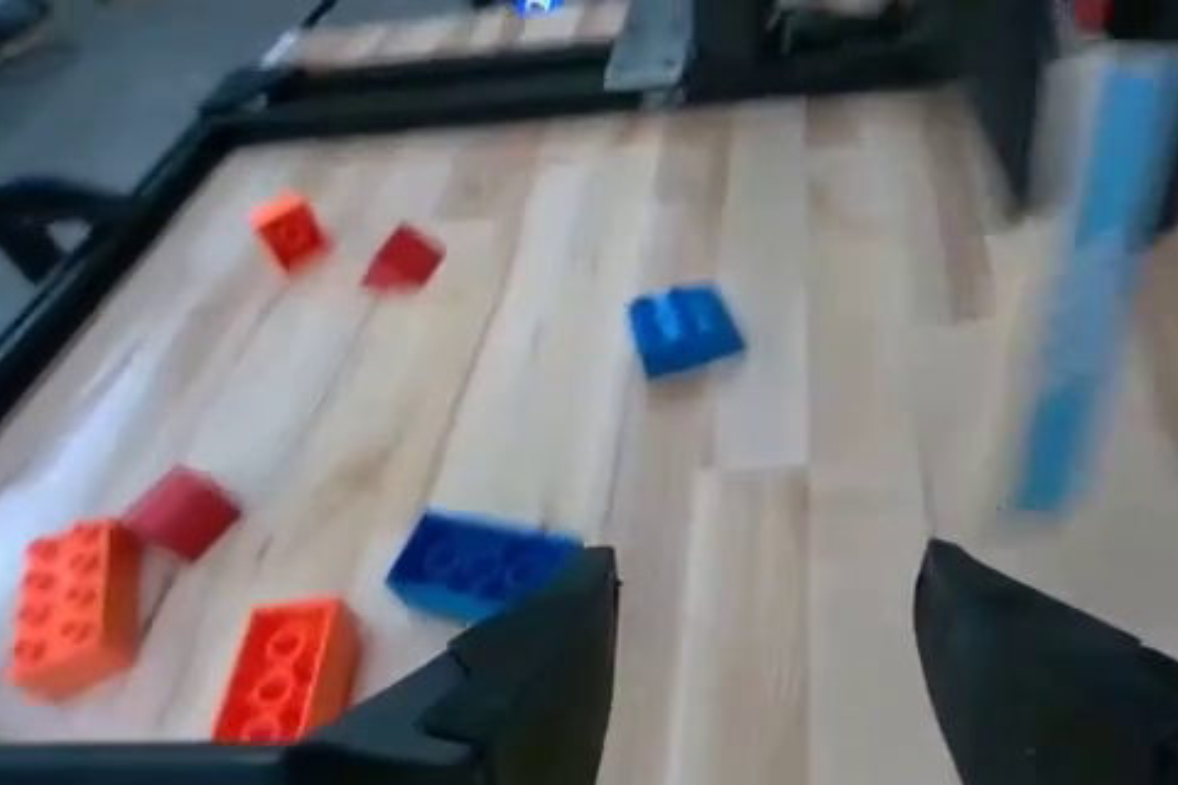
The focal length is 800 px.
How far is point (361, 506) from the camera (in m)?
0.331
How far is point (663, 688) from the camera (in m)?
0.263
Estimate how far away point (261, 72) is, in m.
0.590
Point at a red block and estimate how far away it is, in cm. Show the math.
Position in the image: (182, 513)
Opposite edges: (154, 486), (211, 544)
Size in pixels = sqrt((211 - 154)^2 + (544 - 486)^2) = 81 px
Physical size: about 3.2 cm
Distance = focal length * physical size / size in pixels = 800 * 3.2 / 81 = 31.6 cm
